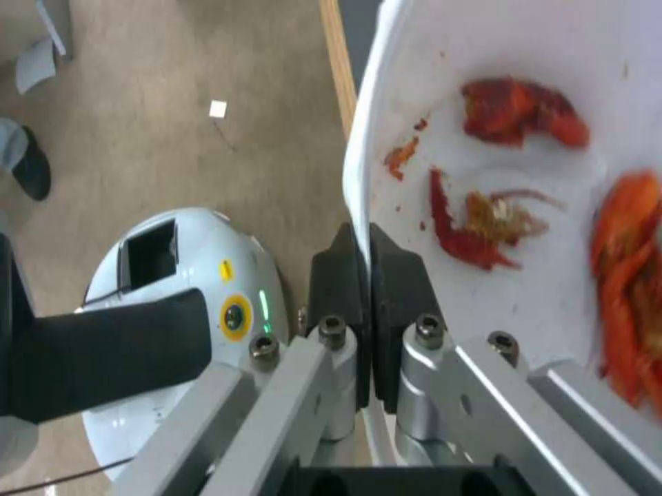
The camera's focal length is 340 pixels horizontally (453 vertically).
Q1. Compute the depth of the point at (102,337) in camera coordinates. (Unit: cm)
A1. ~69.2cm

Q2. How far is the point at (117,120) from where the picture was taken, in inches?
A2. ~51.5in

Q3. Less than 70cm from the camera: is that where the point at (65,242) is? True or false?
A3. false

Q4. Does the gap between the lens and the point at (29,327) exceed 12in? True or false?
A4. true

